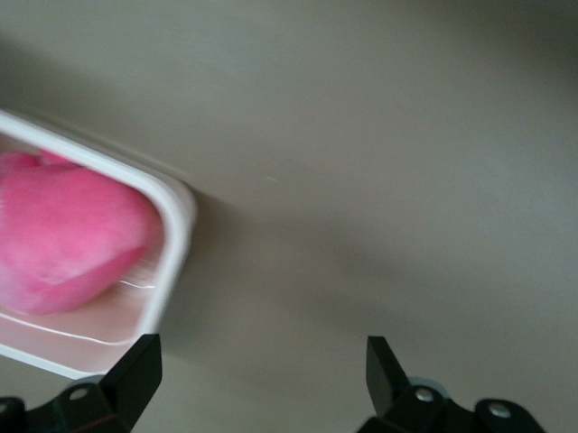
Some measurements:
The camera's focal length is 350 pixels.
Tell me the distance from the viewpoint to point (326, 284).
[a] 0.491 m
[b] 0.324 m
a
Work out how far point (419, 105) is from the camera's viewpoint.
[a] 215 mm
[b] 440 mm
b
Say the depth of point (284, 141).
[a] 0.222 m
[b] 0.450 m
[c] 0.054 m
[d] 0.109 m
b
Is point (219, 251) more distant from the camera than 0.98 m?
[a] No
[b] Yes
a
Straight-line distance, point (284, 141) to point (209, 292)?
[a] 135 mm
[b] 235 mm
b
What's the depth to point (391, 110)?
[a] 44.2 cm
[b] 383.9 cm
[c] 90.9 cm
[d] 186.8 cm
a
